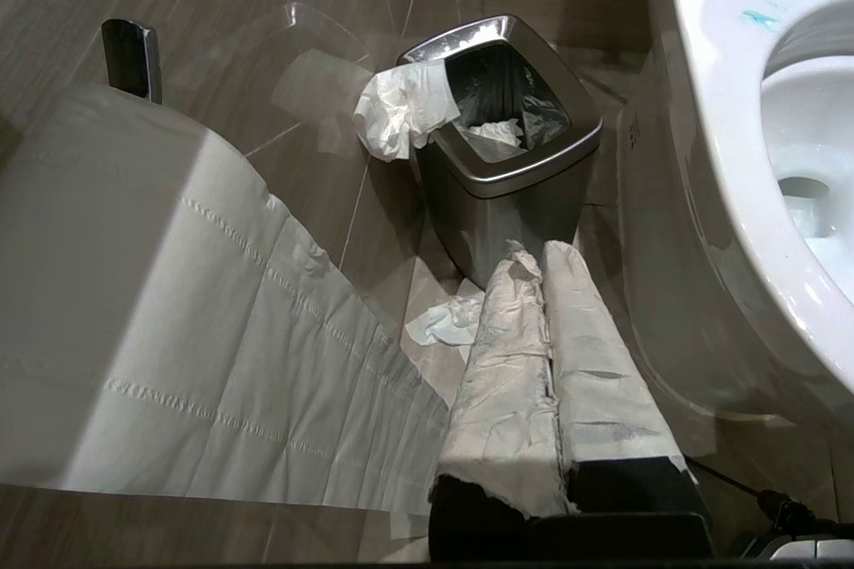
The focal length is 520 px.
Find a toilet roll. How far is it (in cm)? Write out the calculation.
Position in the image: (198, 374)
Opposite edges: (202, 496), (226, 142)
Apparent size = √((226 - 202)² + (496 - 142)²) = 355 px
Actual size ≈ 10.9 cm
Depth = focal length · actual size / apparent size = 520 · 10.9 / 355 = 16.0 cm
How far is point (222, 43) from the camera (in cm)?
28.9
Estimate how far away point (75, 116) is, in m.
0.138
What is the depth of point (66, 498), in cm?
22.2
